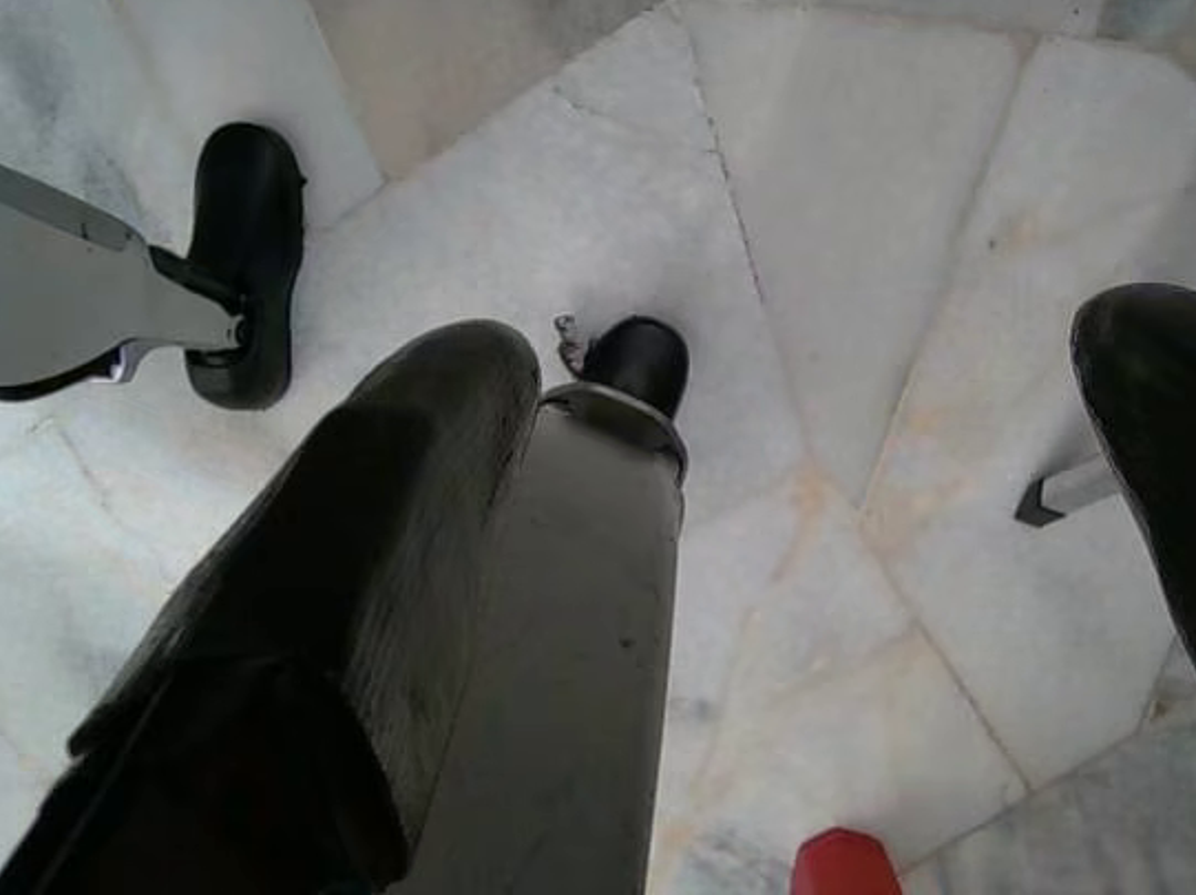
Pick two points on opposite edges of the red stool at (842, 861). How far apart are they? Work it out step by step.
True size ≈ 7.0 cm
Edges: (796, 861), (887, 861)
Size in the image = 887 - 796 = 91 px
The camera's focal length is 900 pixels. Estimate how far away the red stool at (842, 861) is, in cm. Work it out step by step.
Distance from the camera = focal length * true size / size in the image = 900 * 7.0 / 91 = 69.2 cm
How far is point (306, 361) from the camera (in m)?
0.64
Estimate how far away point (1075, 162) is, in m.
0.61
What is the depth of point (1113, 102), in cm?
60.9
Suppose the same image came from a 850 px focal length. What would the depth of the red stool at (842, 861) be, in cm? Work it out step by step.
Distance from the camera = focal length * true size / size in the image = 850 * 7.0 / 91 = 65.4 cm
